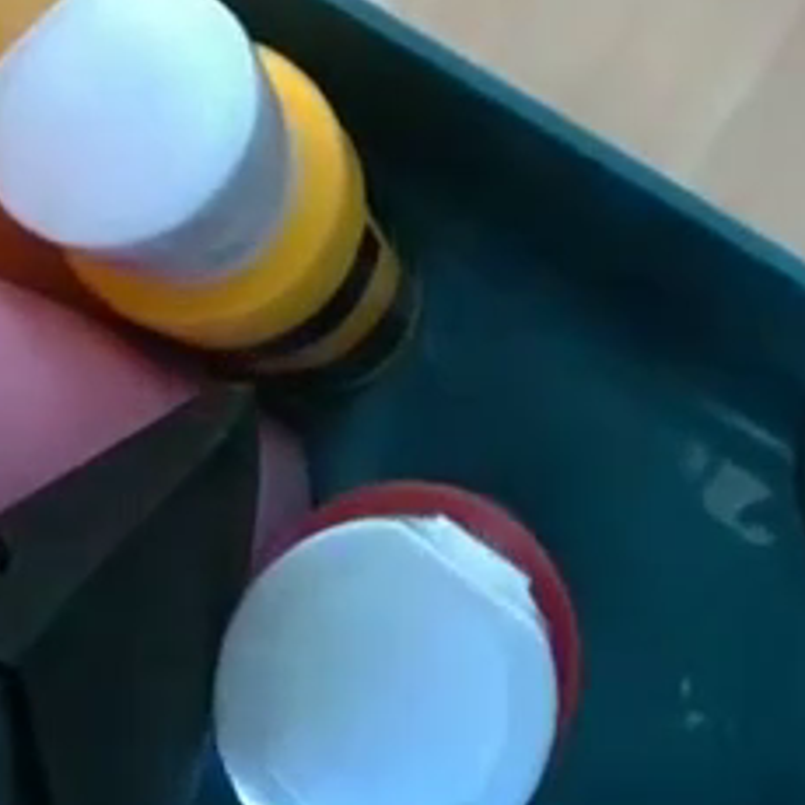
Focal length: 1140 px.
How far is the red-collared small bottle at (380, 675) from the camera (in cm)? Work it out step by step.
True span ~ 2.7 cm
Opposite edges: (239, 605), (552, 761)
Apparent span = sqrt((552 - 239)**2 + (761 - 605)**2) = 350 px
Depth = focal length * true span / apparent span = 1140 * 2.7 / 350 = 8.8 cm
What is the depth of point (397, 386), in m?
0.193
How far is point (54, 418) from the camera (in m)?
0.097
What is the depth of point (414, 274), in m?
0.193
